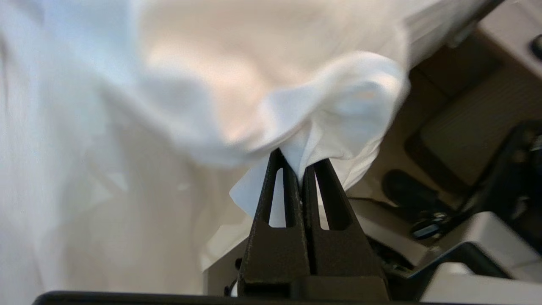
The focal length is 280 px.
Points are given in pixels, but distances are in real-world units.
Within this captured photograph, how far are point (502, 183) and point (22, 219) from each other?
544 mm

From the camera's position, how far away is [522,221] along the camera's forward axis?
390 millimetres

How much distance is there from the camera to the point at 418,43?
1.617 ft

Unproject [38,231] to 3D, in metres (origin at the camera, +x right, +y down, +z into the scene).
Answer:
(-0.130, 0.043, 0.152)

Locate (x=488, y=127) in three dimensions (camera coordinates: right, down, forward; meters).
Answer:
(0.525, -0.066, 0.655)

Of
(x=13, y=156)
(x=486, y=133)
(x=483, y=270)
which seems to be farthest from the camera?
(x=486, y=133)

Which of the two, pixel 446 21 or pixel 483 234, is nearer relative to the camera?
pixel 483 234

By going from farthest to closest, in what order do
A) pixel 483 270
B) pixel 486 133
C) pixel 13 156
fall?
1. pixel 486 133
2. pixel 483 270
3. pixel 13 156

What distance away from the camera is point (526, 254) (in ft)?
1.211

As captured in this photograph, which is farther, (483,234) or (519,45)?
(519,45)

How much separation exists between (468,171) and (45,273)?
93.1 centimetres

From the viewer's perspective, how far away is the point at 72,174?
0.552 feet

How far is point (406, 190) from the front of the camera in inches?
32.62

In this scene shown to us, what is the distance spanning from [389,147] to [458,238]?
58.1 cm

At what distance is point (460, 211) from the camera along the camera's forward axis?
0.412 meters

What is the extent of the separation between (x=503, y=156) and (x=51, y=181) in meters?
0.560

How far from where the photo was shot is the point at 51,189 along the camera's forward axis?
0.161 m

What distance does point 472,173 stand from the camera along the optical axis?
0.769m

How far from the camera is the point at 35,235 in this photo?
0.151 meters

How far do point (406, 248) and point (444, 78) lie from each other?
588 mm

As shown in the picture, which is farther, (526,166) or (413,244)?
(413,244)

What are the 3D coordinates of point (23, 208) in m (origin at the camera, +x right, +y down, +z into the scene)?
(-0.137, 0.030, 0.150)

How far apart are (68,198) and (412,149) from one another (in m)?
0.950
